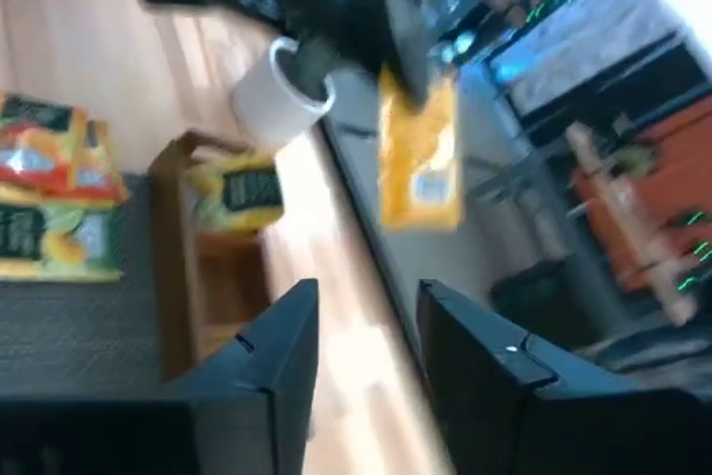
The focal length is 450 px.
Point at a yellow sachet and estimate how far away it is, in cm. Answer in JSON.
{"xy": [421, 161], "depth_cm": 18.3}
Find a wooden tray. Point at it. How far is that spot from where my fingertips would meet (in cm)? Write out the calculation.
Where the fingertips would meet: at (378, 303), depth ~ 10.9 cm
Wooden tray: at (211, 279), depth ~ 37.1 cm
Forward = object depth - fingertip depth = 37.1 - 10.9 = 26.2 cm
Right of the fingertips ~ -11.4 cm
Down from the fingertips ~ 2.5 cm
Straight-line distance = sqrt(forward**2 + right**2 + down**2) = sqrt(26.2**2 + (-11.4)**2 + 2.5**2) = 28.7 cm
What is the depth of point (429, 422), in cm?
49.5
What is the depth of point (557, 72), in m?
3.544
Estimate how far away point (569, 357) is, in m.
0.069
